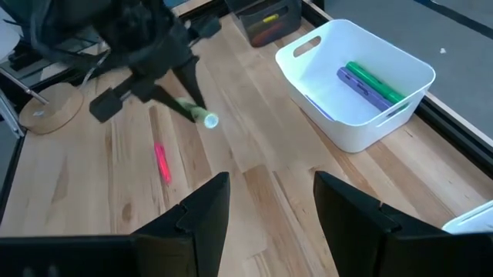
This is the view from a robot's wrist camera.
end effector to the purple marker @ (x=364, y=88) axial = 30.3 cm
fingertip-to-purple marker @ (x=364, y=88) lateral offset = 17.0 cm right
